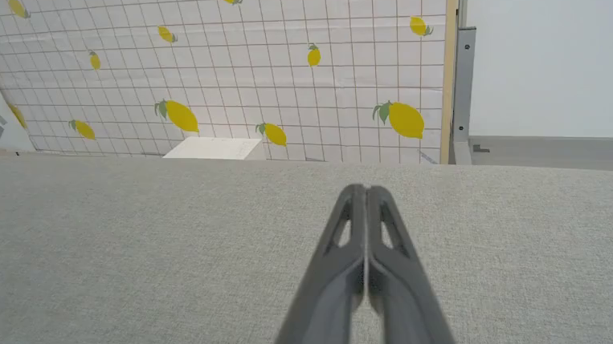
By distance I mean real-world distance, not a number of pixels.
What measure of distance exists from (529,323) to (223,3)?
0.788 meters

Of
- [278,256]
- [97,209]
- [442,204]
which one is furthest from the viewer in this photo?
[97,209]

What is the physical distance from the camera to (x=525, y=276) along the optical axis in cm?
26.3

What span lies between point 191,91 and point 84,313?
731 mm

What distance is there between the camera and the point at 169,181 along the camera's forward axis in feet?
1.432

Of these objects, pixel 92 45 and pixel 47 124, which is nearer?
pixel 92 45

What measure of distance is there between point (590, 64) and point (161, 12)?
0.937 metres

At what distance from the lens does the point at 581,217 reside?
0.308m

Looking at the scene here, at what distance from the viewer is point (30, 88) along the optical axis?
1.098 metres

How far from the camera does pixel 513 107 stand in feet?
2.924

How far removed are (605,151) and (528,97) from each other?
0.781 feet

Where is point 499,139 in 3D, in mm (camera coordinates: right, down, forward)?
(483, -79, 942)

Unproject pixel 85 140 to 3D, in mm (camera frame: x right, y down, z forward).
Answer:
(-598, -86, 1142)

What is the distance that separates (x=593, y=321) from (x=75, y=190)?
48.2cm

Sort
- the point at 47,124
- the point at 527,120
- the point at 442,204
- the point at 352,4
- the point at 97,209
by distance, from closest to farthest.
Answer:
1. the point at 442,204
2. the point at 97,209
3. the point at 352,4
4. the point at 527,120
5. the point at 47,124

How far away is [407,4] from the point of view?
69.8cm

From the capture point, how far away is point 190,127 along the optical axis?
1.009 meters

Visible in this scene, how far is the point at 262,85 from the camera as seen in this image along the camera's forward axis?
0.884m

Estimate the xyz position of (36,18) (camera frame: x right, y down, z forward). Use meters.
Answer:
(-0.630, -0.360, 0.973)

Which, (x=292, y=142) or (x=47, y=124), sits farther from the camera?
(x=47, y=124)

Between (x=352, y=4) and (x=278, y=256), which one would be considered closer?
(x=278, y=256)

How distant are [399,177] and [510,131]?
68.6 cm

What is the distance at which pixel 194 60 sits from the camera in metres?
0.905
